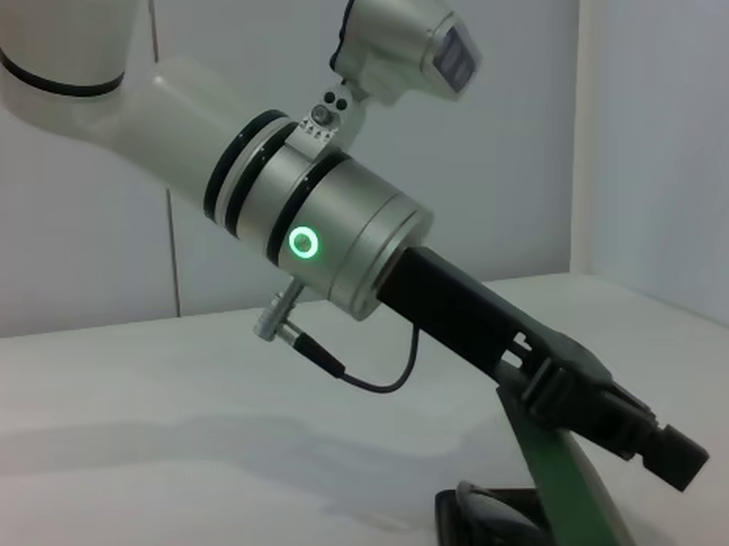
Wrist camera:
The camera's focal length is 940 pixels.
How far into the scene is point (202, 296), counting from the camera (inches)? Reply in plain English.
From where the picture was taken, point (202, 296) is about 33.5 inches away.
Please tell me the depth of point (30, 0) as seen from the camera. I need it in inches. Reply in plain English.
The distance from the camera to point (30, 0) is 15.4 inches.
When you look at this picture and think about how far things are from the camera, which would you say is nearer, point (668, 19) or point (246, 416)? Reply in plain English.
In this photo, of point (668, 19) and point (246, 416), the one closer to the camera is point (246, 416).
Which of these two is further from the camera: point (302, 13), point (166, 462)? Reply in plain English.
Depth comparison of point (302, 13) and point (166, 462): the farther is point (302, 13).
